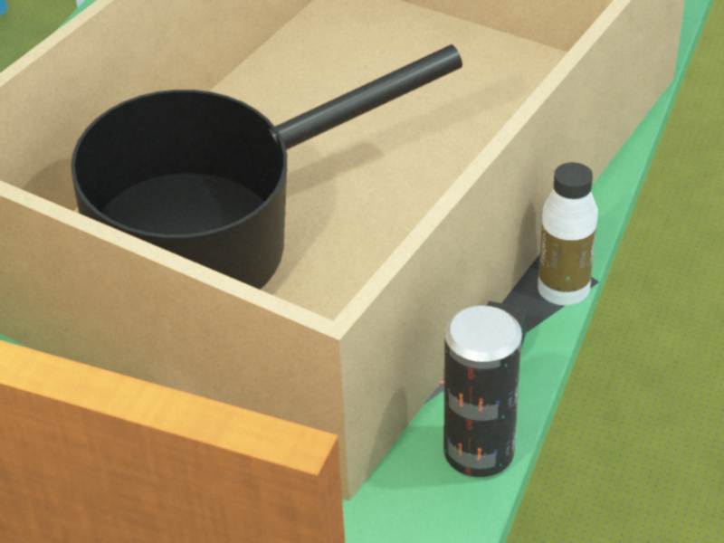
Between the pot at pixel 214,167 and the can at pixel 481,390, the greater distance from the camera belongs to the pot.
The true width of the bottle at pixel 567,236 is 43 millimetres.
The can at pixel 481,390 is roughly 51 millimetres across.
